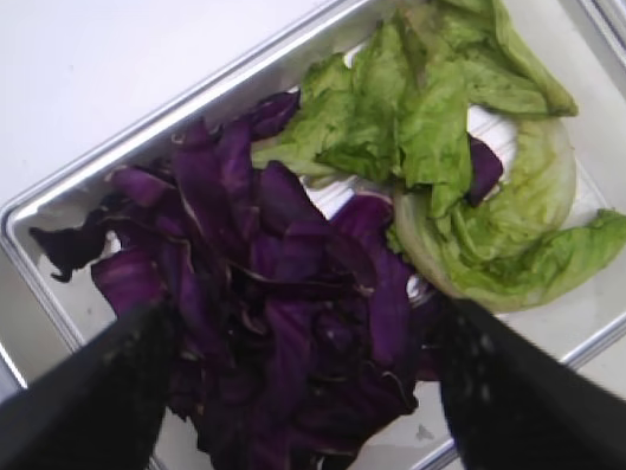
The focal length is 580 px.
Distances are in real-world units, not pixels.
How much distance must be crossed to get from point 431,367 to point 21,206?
0.146 m

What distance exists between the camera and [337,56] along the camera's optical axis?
0.691 ft

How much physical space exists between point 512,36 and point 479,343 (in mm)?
148

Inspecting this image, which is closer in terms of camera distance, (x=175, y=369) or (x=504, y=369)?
(x=504, y=369)

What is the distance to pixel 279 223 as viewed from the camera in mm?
203

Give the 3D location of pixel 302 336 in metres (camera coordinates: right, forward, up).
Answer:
(-0.004, 0.199, -0.035)

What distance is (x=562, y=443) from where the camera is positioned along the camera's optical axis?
0.237ft

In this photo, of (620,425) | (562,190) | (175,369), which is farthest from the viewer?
(562,190)

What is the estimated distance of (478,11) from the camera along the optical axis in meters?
0.212

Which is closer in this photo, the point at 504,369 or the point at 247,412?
the point at 504,369

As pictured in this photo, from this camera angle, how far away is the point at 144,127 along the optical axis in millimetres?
185

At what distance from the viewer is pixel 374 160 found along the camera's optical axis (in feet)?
0.638

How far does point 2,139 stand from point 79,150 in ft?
0.093

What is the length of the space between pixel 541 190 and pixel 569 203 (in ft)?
0.039

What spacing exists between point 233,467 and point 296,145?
0.111m

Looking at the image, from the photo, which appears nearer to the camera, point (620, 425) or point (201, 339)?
point (620, 425)

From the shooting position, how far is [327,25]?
0.198 meters

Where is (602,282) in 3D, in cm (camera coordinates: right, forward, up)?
(11.2, 23.0, -1.8)

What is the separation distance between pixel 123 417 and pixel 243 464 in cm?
11.1

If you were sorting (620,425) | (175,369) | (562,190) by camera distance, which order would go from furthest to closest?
(562,190), (175,369), (620,425)

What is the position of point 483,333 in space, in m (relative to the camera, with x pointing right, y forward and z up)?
(0.029, 0.101, -0.017)

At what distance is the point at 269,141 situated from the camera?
0.206 m

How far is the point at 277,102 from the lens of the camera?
206 millimetres
